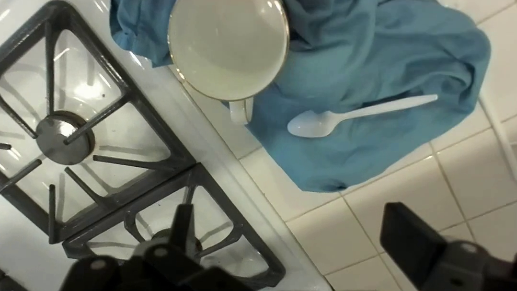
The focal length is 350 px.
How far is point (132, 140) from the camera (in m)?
0.447
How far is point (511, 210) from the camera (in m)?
0.429
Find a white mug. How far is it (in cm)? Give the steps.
Location: (229, 45)
Edges: (172, 60), (284, 60)
Span in pixels = 284 - 172 = 112 px
Real span ≈ 8.7 cm
Distance = focal length · real span / span in pixels = 350 · 8.7 / 112 = 27.2 cm
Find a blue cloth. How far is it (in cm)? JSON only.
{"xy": [375, 69], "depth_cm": 34.7}
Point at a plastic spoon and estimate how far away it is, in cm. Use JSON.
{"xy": [347, 115], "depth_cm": 36.2}
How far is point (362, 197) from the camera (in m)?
0.443
